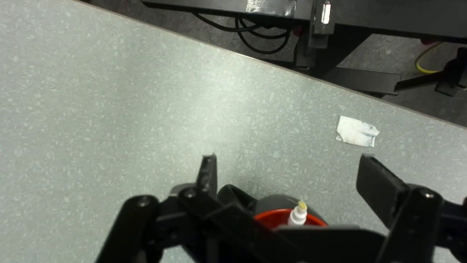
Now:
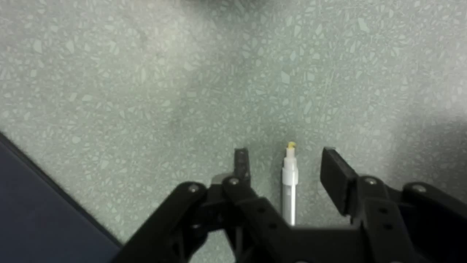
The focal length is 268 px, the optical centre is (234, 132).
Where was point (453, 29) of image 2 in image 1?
out of view
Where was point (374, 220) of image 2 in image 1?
on the gripper
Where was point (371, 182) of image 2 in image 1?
on the gripper
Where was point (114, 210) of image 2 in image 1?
out of view
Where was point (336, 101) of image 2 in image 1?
out of view
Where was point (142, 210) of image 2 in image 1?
out of view
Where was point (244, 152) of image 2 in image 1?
on the gripper
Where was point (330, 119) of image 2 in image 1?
out of view
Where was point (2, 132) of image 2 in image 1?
out of view
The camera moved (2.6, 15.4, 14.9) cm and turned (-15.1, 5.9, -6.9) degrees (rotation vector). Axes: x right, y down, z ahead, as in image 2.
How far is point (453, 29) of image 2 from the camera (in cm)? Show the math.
Match in image 1: out of view, so can't triangulate
Estimated depth: about 16.6 cm
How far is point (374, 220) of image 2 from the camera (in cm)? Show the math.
Match in image 1: it moves with the camera, so can't triangulate
Estimated depth: about 9.1 cm
